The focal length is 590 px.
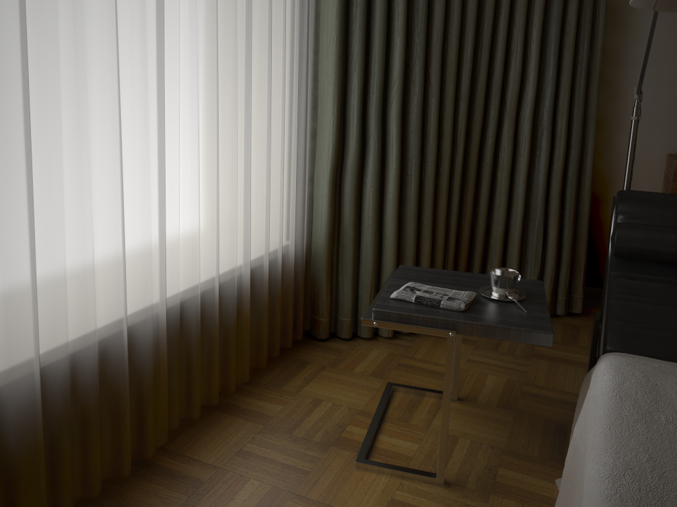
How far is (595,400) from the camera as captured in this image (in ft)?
4.73

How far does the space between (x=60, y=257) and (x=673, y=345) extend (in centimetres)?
190

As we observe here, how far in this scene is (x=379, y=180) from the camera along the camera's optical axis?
2680mm

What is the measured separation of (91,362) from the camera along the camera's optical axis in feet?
5.22

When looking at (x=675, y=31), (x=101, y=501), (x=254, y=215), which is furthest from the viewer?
(x=675, y=31)

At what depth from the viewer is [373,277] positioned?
2.78 m

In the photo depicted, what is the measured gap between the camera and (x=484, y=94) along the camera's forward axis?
2815 millimetres

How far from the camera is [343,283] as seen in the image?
279 centimetres

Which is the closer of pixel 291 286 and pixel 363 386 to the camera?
pixel 363 386

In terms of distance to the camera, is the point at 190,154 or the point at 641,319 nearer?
the point at 190,154

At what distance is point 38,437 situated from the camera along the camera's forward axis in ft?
4.80

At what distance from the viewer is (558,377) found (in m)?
2.58

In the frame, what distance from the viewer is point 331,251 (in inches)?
108

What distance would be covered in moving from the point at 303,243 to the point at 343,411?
0.75 meters

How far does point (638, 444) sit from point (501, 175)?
1.90 m

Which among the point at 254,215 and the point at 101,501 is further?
the point at 254,215

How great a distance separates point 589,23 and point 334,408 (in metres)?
2.22

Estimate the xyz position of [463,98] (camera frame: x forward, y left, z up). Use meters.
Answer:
(2.76, -0.59, 0.73)

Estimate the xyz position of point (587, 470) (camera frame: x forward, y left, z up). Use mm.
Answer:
(1316, -530, -460)

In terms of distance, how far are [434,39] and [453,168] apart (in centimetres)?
62

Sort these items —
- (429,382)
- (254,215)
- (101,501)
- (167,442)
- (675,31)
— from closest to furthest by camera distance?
(101,501)
(167,442)
(254,215)
(429,382)
(675,31)

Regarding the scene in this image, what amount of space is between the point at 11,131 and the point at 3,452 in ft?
2.45

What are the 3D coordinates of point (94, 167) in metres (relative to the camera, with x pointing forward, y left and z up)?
(1.52, 0.63, 0.22)
